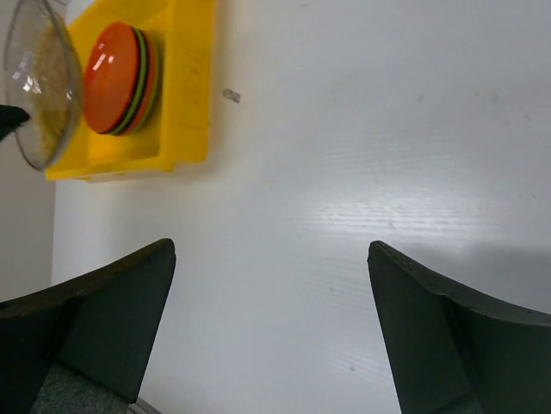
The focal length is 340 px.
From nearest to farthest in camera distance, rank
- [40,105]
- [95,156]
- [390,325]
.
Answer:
[390,325] → [40,105] → [95,156]

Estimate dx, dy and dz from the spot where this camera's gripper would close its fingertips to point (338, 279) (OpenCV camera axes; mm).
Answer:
(51, 42, 124)

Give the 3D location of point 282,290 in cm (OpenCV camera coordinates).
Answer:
(0.0, 7.8, 30.9)

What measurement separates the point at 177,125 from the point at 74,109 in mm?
94

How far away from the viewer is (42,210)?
693 millimetres

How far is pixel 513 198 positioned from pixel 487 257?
0.038 m

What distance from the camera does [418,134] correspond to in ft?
0.782

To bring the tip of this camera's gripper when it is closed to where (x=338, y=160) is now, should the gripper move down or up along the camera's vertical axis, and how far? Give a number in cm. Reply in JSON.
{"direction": "up", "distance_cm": 5.5}

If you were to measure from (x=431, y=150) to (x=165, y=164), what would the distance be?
9.82 inches

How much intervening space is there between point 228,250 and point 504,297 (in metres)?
0.248

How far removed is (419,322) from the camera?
0.093m

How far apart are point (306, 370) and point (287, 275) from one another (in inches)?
3.21

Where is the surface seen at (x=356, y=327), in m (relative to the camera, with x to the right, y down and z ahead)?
(0.057, 0.095, 0.260)

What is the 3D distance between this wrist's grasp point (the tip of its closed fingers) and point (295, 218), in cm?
15.6

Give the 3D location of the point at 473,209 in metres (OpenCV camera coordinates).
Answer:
(0.121, 0.003, 0.214)

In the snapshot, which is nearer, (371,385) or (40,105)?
(371,385)

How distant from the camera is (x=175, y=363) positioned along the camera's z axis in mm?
409

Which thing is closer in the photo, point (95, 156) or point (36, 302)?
point (36, 302)

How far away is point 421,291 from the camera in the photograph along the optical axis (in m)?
0.092

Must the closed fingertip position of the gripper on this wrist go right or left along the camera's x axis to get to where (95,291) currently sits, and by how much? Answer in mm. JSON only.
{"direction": "left", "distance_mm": 43}

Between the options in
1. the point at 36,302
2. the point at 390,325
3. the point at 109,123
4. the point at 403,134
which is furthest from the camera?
the point at 109,123

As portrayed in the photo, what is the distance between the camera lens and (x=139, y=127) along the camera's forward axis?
48.7 cm

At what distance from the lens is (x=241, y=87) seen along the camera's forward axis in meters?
0.359

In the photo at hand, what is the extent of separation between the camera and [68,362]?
0.077 m

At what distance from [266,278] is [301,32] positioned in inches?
9.13

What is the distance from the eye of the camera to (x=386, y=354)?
0.244 m

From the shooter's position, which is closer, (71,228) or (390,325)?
(390,325)
